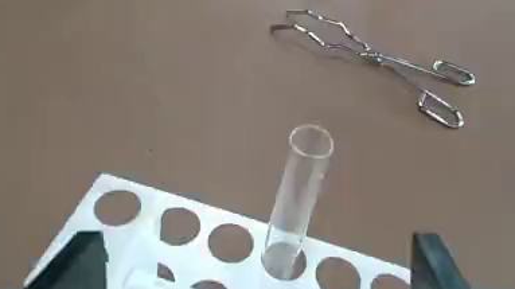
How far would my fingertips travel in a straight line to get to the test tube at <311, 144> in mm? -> roughly 67 mm
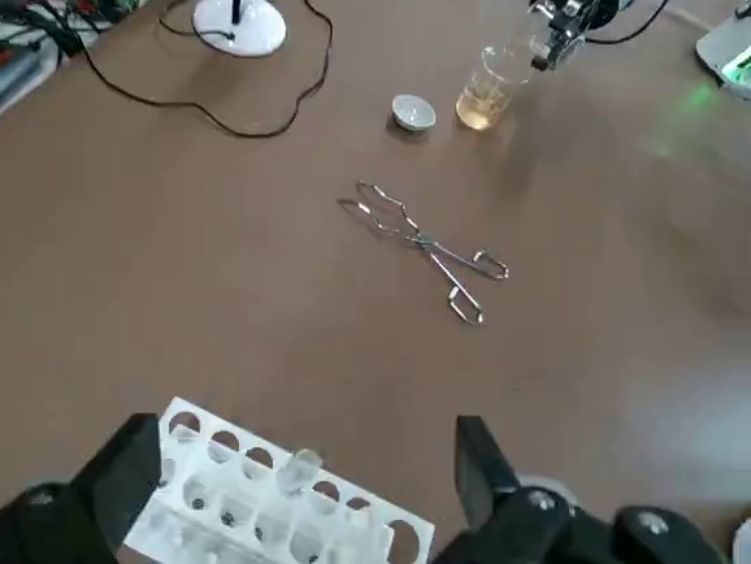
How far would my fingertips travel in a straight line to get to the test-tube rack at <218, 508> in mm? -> roughly 246 mm
